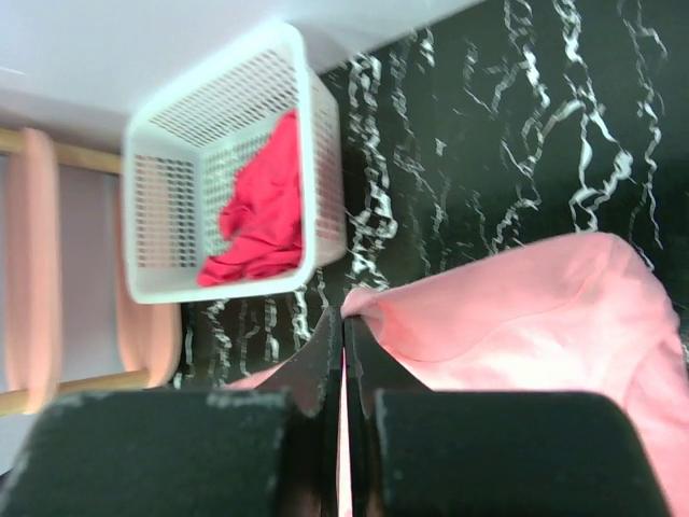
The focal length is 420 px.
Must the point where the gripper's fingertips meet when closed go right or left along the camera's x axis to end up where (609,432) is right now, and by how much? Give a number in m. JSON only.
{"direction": "right", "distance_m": 0.022}

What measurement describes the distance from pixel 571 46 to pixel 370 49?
0.210 m

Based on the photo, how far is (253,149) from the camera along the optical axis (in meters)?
0.579

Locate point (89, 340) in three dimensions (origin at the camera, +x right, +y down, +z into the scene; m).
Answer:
(-0.449, 0.135, 0.724)

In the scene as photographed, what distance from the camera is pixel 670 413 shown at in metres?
0.287

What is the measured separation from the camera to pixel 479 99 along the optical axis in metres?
0.396

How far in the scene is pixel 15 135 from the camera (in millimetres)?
581

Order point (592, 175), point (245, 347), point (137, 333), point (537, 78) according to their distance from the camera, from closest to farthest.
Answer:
point (592, 175) < point (537, 78) < point (245, 347) < point (137, 333)

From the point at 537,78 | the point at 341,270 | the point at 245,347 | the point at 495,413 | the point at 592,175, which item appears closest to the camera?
the point at 495,413

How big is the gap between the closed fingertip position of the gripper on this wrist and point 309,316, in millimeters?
375

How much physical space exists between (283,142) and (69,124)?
34.8 cm

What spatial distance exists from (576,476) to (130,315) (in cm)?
80.2

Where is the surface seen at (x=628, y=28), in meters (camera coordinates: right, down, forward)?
(0.219, -0.184, 0.326)

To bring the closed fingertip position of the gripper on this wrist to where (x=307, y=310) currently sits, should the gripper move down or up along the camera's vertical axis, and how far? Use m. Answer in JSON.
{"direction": "down", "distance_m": 0.039}

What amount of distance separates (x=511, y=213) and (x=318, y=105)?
22.4 centimetres

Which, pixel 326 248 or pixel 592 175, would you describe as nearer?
pixel 592 175

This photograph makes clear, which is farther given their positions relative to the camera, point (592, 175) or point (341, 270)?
point (341, 270)

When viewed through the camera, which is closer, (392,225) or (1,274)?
(392,225)

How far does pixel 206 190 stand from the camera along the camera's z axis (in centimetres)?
64.2

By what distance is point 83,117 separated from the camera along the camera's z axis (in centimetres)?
58.9

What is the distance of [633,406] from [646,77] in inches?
9.67

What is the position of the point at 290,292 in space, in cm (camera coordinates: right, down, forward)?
(-7.5, 3.7, 53.9)

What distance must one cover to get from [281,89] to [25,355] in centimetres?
49.1

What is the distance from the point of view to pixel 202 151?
640 mm

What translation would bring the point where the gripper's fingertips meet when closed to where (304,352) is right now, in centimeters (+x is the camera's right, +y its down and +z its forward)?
(-0.9, 0.2, -4.8)

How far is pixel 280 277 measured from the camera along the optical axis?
0.414 meters

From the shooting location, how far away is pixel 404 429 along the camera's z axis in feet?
0.107
